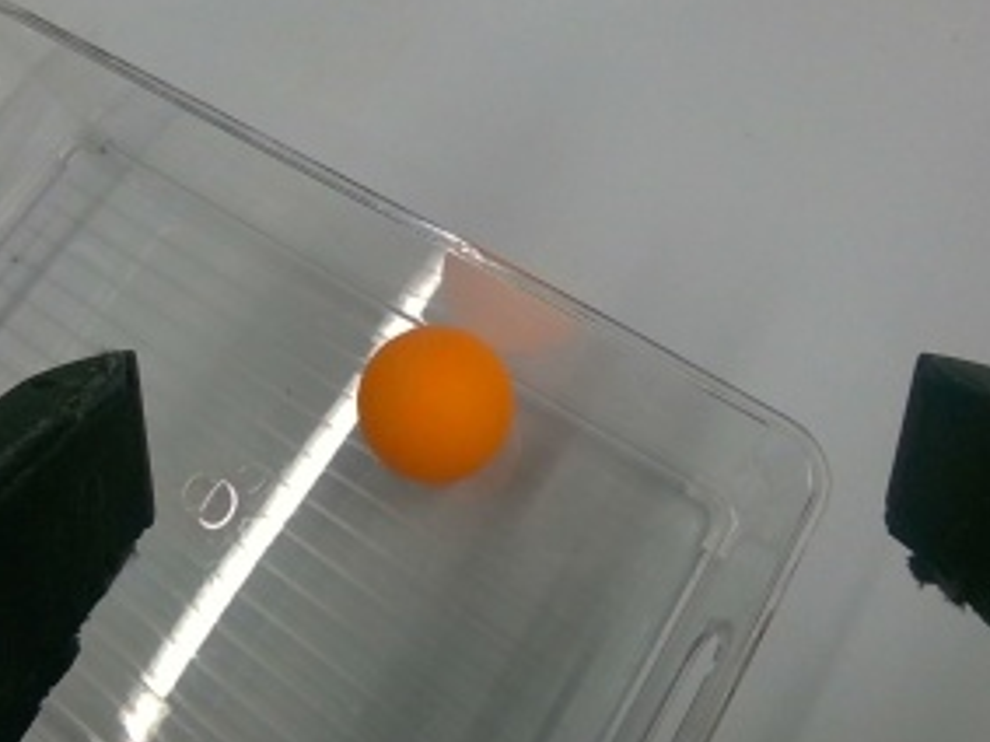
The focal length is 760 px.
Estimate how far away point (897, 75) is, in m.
0.24
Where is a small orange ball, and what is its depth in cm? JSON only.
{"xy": [432, 386], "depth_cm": 18.7}
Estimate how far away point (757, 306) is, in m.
0.22
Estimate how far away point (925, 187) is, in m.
0.23
